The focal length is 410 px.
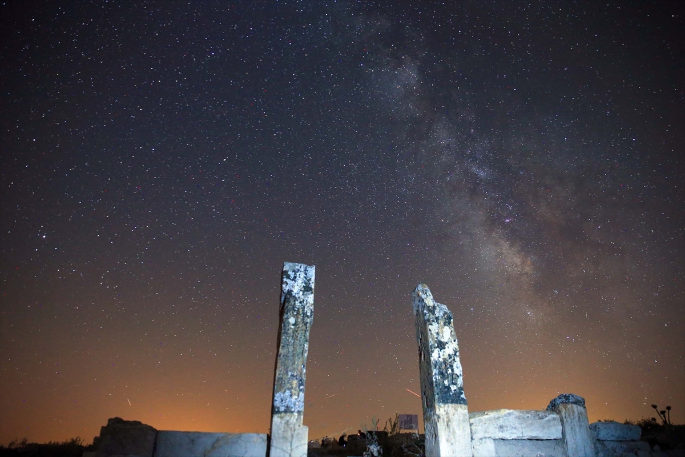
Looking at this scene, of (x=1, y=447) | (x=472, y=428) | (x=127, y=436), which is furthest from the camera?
(x=1, y=447)

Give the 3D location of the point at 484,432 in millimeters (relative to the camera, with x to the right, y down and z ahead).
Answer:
(2618, 3751, 7566)

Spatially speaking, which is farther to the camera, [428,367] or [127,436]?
[428,367]

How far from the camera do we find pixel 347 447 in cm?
1309

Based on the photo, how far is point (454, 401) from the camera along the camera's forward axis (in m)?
7.45

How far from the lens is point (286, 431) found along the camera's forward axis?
6500mm

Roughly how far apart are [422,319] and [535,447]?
3.22 metres

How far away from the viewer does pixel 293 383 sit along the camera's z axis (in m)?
6.86

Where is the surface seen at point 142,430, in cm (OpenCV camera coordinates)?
(-309, 312, 637)

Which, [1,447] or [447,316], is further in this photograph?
[1,447]

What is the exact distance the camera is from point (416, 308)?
340 inches

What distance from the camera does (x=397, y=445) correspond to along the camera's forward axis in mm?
12672

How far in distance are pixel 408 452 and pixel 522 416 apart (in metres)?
2.43

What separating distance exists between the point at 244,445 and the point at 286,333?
1.83 meters

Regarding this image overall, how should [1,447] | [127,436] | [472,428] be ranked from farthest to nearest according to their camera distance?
[1,447] > [472,428] > [127,436]

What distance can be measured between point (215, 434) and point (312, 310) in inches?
98.6

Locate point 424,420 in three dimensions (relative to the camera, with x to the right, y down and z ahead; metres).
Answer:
(1.56, 3.63, 7.77)

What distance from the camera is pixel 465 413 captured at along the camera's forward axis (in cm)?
739

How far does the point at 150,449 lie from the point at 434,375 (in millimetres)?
4861

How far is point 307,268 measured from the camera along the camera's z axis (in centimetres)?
796

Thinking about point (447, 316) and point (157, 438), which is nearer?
point (157, 438)

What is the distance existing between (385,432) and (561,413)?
726cm

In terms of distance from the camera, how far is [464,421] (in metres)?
7.33
